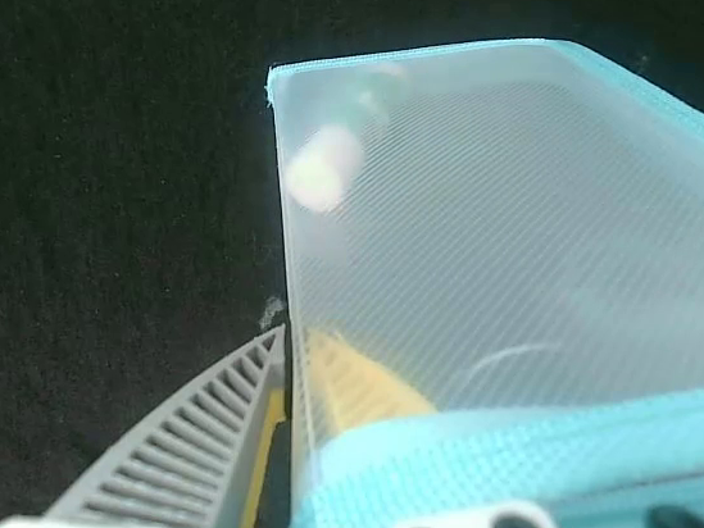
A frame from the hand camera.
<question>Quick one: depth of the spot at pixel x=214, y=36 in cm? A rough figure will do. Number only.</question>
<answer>25</answer>
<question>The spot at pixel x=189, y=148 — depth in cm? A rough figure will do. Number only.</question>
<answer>25</answer>
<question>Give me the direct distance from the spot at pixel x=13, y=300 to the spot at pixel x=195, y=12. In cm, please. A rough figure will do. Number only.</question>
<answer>15</answer>
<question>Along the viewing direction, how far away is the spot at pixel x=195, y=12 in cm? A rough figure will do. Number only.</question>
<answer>24</answer>
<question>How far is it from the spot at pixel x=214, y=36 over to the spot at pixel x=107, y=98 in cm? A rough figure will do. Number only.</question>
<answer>5</answer>
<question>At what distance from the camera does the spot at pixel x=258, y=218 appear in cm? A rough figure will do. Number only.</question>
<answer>26</answer>
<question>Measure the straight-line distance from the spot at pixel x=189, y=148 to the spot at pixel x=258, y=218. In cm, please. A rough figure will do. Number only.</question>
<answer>4</answer>
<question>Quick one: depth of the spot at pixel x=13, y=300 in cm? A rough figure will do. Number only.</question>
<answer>26</answer>
